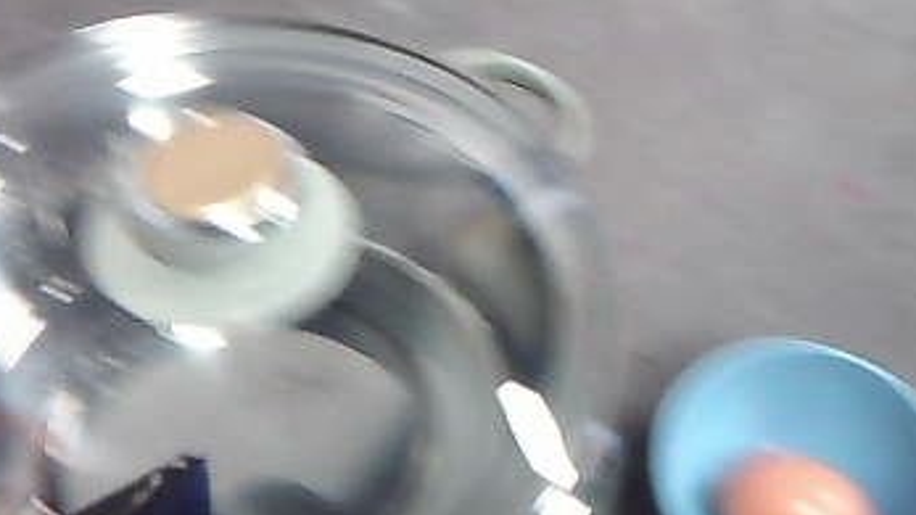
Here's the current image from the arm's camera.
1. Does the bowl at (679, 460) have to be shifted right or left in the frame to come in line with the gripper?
left
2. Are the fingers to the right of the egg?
No.
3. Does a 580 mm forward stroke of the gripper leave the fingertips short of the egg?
No.
